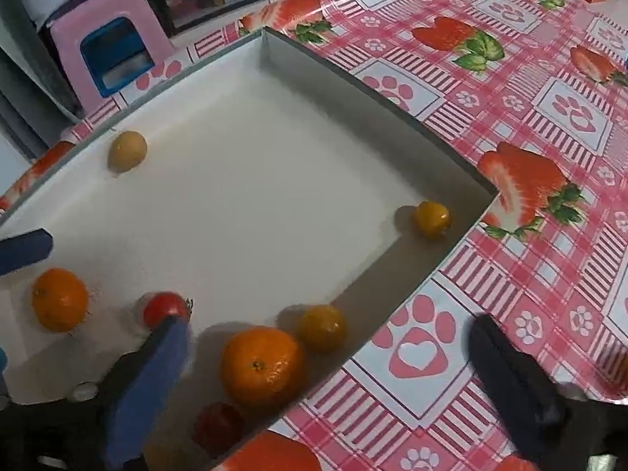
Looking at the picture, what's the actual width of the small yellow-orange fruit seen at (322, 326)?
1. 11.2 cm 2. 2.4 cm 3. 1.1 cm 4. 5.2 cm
2. 2.4 cm
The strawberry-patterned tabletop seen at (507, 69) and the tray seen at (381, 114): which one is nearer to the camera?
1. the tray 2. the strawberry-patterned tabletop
1. the tray
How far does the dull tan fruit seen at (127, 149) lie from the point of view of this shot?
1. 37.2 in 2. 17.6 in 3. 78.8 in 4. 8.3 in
4. 8.3 in
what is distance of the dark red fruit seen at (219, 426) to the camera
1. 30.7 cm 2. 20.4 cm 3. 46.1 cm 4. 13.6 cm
4. 13.6 cm
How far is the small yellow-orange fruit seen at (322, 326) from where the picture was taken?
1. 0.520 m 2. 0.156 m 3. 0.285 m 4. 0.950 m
2. 0.156 m
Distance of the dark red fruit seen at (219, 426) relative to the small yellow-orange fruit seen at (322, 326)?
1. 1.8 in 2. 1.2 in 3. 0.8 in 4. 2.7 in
4. 2.7 in
